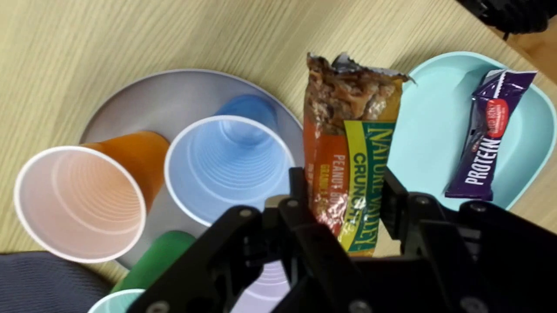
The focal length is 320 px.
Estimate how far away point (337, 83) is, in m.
0.132
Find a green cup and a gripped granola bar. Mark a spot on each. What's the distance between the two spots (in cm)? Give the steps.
Green cup: pixel (158, 257), depth: about 32.9 cm
Gripped granola bar: pixel (348, 147), depth: about 13.3 cm
Gap in the image plane: about 18.8 cm
Depth gap = 32.9 - 13.3 = 19.6 cm
Total distance = sqrt(gap in the image plane^2 + depth gap^2) = sqrt(18.8^2 + 19.6^2) = 27.2 cm
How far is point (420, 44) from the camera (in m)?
0.321
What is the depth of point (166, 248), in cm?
34.0
